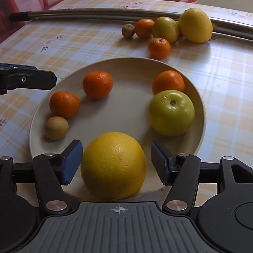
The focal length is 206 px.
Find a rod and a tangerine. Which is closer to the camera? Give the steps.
Rod: at (83, 13), depth ≈ 46.2 cm
Tangerine: at (159, 47), depth ≈ 29.5 cm
Compare the depths: 29.5 < 46.2
Answer: tangerine
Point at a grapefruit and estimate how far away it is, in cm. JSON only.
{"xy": [113, 165], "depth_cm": 11.8}
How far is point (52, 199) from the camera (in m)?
0.060
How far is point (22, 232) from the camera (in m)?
0.043
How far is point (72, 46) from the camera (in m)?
0.393
